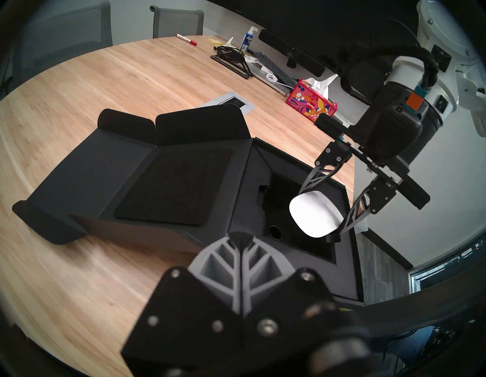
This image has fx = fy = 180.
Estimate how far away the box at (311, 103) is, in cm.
81.0
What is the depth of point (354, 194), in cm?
154.1
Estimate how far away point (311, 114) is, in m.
0.881
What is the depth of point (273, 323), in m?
0.053
